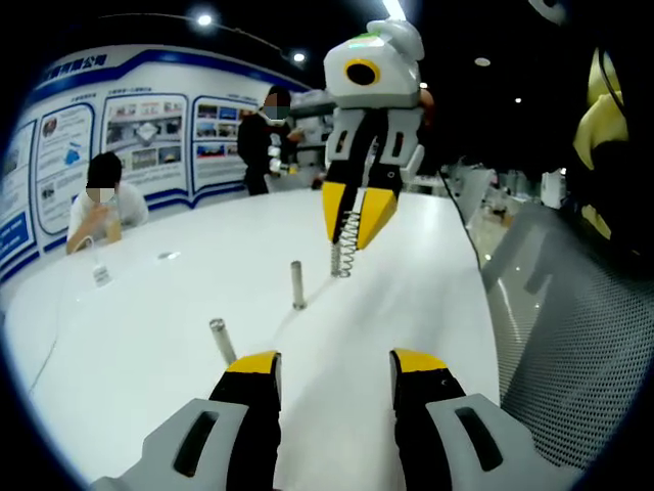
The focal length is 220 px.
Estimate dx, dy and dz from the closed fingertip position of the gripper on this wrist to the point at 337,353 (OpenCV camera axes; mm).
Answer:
(2, 36, 68)

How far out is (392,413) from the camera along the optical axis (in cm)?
12.2

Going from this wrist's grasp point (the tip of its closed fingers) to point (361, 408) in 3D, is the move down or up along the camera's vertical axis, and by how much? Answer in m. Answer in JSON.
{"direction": "down", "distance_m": 0.058}

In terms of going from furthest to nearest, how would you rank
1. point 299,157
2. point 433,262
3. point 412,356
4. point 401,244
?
point 299,157
point 401,244
point 433,262
point 412,356

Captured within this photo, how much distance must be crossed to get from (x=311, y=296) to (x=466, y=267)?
0.294m

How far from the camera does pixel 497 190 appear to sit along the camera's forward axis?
3478mm

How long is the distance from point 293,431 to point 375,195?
17.8 centimetres

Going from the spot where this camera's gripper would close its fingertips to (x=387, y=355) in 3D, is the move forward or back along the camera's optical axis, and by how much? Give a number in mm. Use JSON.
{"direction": "forward", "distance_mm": 64}

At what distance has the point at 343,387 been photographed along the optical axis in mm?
149

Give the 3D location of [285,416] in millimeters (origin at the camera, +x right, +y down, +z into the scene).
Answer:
(-33, 119, 120)

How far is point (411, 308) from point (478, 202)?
0.943 metres

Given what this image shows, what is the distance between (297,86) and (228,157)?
179.2cm

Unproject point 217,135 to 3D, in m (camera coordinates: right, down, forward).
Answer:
(-1.262, -1.270, 1.899)

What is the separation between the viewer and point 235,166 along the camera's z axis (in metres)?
2.241

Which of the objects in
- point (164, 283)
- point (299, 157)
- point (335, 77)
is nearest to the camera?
point (335, 77)

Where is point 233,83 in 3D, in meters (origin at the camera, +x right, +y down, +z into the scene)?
(-1.163, -1.983, 1.795)

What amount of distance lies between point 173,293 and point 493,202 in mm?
5073

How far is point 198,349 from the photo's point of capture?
170 mm

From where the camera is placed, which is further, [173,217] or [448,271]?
[173,217]

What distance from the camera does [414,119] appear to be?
0.476ft

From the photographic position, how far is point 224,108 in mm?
1851

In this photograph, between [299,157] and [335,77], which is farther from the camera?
[299,157]

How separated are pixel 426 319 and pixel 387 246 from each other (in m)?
0.243

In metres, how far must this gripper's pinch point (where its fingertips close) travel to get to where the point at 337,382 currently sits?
0.061

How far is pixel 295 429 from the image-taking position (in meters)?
0.111

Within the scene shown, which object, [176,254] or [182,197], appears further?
[182,197]

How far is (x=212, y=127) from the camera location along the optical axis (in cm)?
180.8
